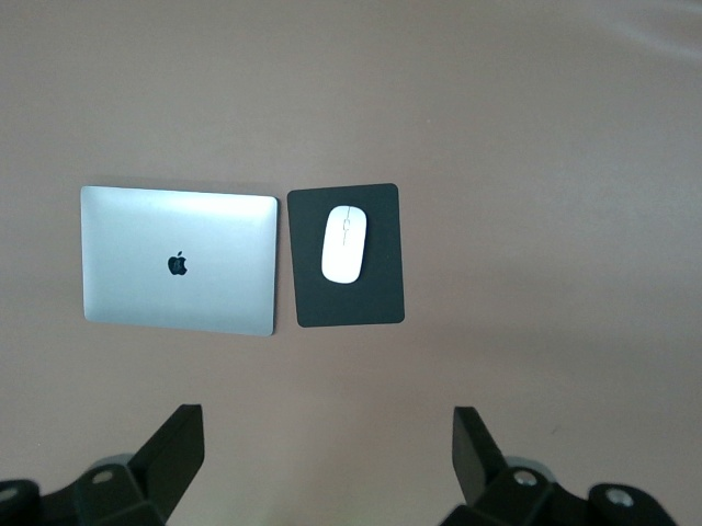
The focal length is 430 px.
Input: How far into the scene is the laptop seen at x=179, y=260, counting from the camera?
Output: 64.3 cm.
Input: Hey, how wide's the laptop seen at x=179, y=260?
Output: 20.8 cm.
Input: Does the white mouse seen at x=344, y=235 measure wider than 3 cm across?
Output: Yes.
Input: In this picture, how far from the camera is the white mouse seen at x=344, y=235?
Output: 61.0 cm.
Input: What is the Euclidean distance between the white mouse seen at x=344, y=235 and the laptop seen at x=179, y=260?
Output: 25.6 cm.
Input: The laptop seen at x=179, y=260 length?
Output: 30.3 cm.
